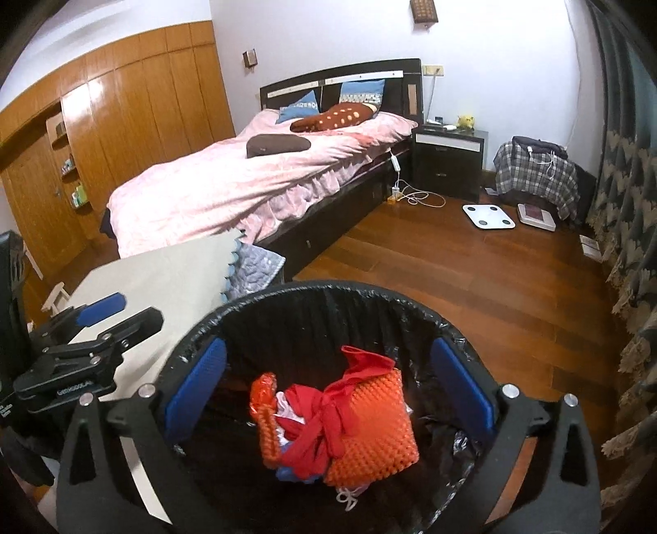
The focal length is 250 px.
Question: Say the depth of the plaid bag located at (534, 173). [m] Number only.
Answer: 1.131

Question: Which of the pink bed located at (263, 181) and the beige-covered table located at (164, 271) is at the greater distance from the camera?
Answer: pink bed

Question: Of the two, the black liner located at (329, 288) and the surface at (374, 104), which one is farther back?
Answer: surface at (374, 104)

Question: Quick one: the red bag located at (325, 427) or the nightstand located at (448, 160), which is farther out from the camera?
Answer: nightstand

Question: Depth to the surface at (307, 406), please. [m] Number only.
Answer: 0.316

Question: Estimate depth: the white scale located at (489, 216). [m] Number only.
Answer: 1.302

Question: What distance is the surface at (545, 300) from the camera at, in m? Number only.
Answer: 0.782

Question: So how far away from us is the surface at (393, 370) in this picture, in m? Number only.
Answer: 0.289

